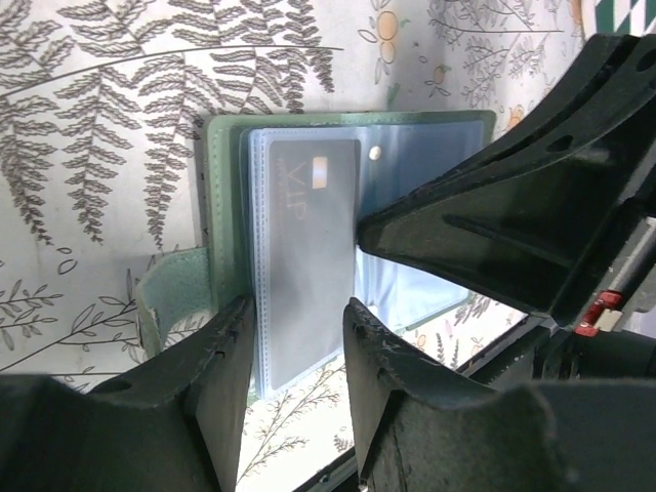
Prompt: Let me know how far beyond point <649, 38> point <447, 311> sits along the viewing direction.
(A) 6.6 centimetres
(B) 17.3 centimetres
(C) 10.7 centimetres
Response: (C) 10.7 centimetres

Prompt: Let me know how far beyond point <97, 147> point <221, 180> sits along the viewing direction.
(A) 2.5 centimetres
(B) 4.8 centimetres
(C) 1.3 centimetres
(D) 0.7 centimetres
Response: (A) 2.5 centimetres

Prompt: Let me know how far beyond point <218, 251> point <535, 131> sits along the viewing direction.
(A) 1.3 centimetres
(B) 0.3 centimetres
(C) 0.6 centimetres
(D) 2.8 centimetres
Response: (D) 2.8 centimetres

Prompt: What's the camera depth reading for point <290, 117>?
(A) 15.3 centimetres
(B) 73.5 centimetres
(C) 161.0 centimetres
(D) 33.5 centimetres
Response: (A) 15.3 centimetres

